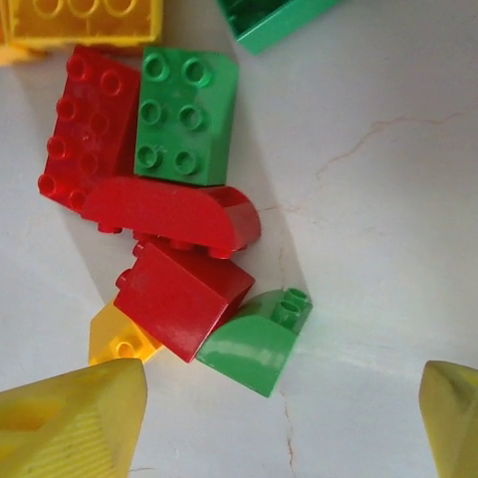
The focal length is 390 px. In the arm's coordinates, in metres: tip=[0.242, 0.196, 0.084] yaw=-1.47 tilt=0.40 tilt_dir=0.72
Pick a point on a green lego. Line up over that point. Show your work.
Green lego: at (188, 87)
Spot straight below the gripper: (324, 296)
Offset right in the image ≈ -0.048 m
Offset up in the image ≈ 0.080 m
Image right, in the arm's axes = (cos(yaw), sin(yaw)) = (cos(-1.47), sin(-1.47)) = (0.101, -0.995)
Image up, in the arm's axes = (-sin(yaw), cos(yaw)) = (0.995, 0.101)
Move = offset right · image right + offset up · image up = -0.048 · (0.101, -0.995) + 0.080 · (0.995, 0.101) = (0.075, 0.056) m
New position = tip + move = (0.242, 0.196) + (0.075, 0.056) = (0.317, 0.252) m
Distance to move = √(0.075² + 0.056²) = 0.094 m
Lined up to begin with (within 0.02 m)? 0.094 ≥ 0.02, so no
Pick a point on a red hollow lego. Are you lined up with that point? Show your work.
Red hollow lego: at (213, 218)
Spot straight below the gripper: (324, 296)
Offset right in the image ≈ -0.035 m
Offset up in the image ≈ 0.034 m
Image right, in the arm's axes = (cos(yaw), sin(yaw)) = (cos(-1.47), sin(-1.47)) = (0.101, -0.995)
Image up, in the arm's axes = (-sin(yaw), cos(yaw)) = (0.995, 0.101)
Move = offset right · image right + offset up · image up = -0.035 · (0.101, -0.995) + 0.034 · (0.995, 0.101) = (0.030, 0.038) m
New position = tip + move = (0.242, 0.196) + (0.030, 0.038) = (0.272, 0.234) m
Distance to move = √(0.030² + 0.038²) = 0.048 m
Lined up (within 0.02 m)? 0.048 ≥ 0.02, so no
